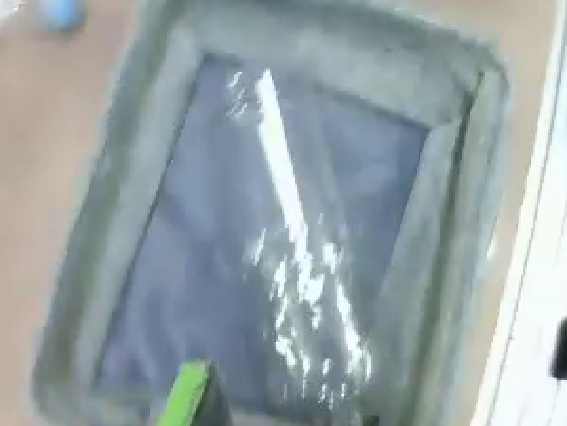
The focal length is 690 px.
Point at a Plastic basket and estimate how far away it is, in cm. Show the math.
Position in the image: (335, 2)
Opposite edges: (89, 187), (481, 296)
Span in pixels = sqrt((481 - 89)**2 + (296 - 187)**2) = 407 px
Real span ~ 22.2 cm
Depth = focal length * real span / span in pixels = 690 * 22.2 / 407 = 37.6 cm
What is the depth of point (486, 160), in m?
0.39
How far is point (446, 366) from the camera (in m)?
0.36
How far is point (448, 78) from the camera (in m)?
0.43
